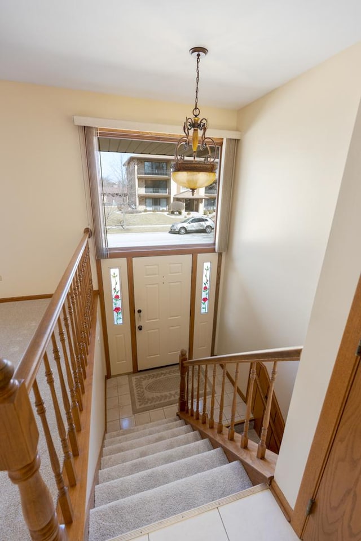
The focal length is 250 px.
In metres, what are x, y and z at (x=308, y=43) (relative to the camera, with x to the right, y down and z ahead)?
(0.94, -1.68, 1.82)

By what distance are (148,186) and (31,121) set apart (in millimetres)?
1485

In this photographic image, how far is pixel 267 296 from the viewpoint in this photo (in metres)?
3.03

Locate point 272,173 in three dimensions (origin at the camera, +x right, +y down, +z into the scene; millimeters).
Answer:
(1040, -1097, 2799)

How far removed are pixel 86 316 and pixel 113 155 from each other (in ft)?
6.96

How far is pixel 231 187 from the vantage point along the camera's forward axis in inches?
142

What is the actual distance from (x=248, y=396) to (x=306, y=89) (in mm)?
2652

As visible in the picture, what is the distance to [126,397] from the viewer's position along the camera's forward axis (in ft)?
12.3

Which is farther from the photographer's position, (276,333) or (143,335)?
(143,335)

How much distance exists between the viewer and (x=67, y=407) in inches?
46.3

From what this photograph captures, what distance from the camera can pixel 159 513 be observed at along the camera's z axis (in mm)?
1272

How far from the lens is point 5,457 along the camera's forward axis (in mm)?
617

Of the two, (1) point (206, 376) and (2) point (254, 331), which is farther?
(2) point (254, 331)

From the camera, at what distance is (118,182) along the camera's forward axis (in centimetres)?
332

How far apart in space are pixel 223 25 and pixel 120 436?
12.5 ft

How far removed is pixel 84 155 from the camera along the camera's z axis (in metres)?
2.93

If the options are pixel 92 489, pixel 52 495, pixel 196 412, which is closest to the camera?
pixel 52 495

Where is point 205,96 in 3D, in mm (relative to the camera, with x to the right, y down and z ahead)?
(286, -2026, 2873)

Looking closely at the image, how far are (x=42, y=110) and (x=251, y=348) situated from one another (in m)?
3.84

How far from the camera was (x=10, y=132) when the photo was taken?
104 inches

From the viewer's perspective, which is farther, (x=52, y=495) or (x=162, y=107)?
(x=162, y=107)

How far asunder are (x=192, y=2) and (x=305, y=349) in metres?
2.02

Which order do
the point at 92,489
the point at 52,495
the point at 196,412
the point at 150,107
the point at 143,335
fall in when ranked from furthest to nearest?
the point at 143,335 > the point at 150,107 > the point at 196,412 > the point at 92,489 > the point at 52,495
